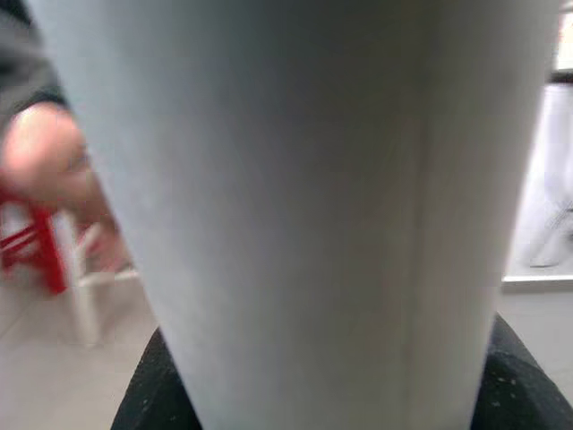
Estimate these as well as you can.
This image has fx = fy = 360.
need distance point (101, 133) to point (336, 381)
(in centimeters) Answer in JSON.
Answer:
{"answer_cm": 5.3}
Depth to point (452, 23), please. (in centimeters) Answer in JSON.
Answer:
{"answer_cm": 4.0}
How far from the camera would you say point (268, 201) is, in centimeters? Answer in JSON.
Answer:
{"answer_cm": 4.8}
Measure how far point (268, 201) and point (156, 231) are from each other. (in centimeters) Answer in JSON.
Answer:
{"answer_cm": 2.0}
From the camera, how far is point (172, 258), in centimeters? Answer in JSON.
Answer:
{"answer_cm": 5.7}
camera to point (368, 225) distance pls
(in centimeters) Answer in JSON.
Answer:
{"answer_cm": 4.8}
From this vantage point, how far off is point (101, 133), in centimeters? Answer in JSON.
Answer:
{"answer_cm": 5.2}
